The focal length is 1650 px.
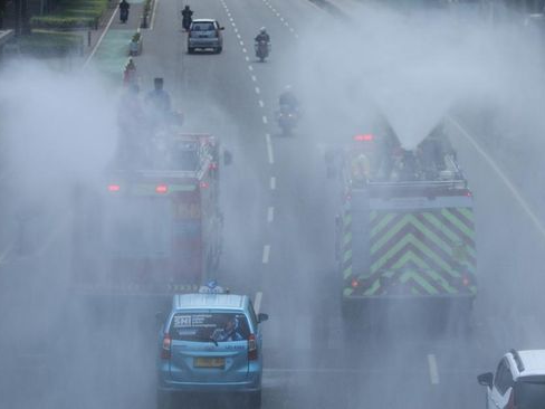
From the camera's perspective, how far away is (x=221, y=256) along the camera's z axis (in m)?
38.5

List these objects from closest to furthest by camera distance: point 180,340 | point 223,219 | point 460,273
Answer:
point 180,340 → point 460,273 → point 223,219

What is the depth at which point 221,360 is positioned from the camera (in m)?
25.2

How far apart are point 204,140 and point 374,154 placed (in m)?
3.65

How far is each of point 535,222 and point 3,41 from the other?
1190 inches

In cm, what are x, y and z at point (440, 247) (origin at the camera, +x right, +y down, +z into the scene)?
(314, 80, 3070)

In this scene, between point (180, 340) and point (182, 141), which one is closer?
point (180, 340)

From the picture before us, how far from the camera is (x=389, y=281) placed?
30979 millimetres

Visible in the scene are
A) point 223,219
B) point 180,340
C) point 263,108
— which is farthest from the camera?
point 263,108

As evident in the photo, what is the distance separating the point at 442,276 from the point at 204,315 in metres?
7.06

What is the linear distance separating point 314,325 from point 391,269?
2.18m

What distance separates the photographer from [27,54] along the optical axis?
79.2 m

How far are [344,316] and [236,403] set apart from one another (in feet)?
22.3

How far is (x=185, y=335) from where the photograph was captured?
25.2m

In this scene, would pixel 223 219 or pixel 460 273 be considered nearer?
pixel 460 273

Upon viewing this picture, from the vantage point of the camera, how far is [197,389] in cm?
2535

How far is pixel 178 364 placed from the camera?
992 inches

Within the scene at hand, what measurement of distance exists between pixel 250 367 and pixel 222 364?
453 millimetres

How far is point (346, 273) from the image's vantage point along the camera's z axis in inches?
1232

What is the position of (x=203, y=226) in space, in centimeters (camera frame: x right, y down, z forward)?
(-128, 41, 3070)

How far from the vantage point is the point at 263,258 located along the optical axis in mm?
38636

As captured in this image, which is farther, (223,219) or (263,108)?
(263,108)

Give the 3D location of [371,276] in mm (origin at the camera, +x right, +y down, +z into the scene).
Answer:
(1859, 1355, 30955)
